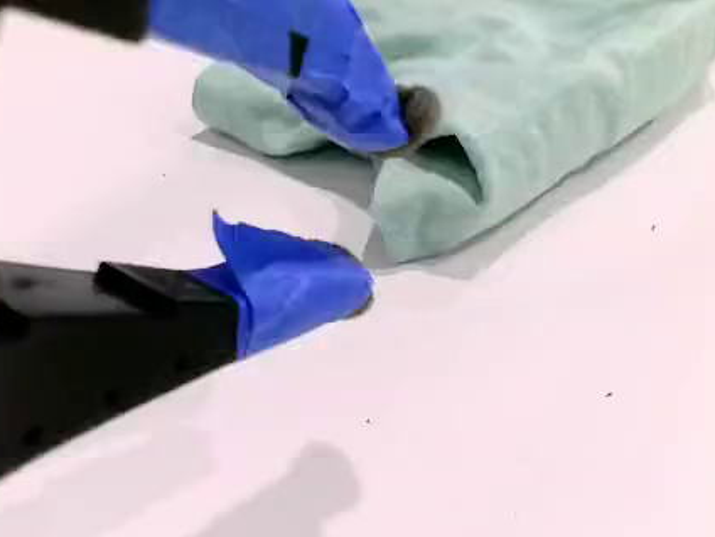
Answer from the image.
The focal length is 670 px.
- measured depth of the spot at pixel 439,255: 0.18m
- the spot at pixel 601,174 distance from the spot at pixel 439,255: 0.07m
- depth of the spot at pixel 601,174: 0.21m
